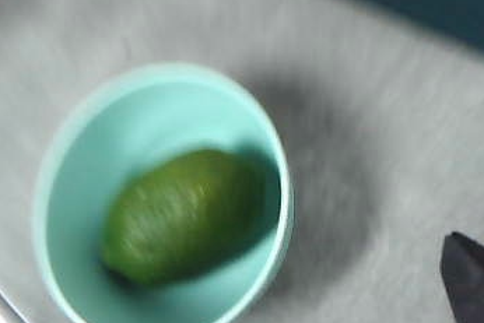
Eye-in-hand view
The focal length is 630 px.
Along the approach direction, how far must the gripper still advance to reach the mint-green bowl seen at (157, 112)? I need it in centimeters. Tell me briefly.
Roughly 18.2 cm.
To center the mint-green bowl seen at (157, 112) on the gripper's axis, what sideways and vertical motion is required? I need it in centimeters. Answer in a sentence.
Move the gripper 2.6 cm to the left and 4.4 cm down.
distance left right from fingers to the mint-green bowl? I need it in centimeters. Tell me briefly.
2.6 cm to the left, roughly.
